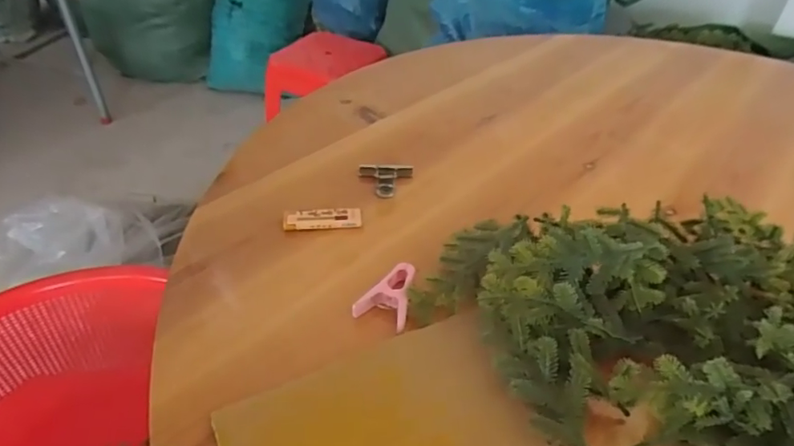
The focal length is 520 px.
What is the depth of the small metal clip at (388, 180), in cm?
58.4
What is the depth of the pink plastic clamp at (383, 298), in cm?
45.2
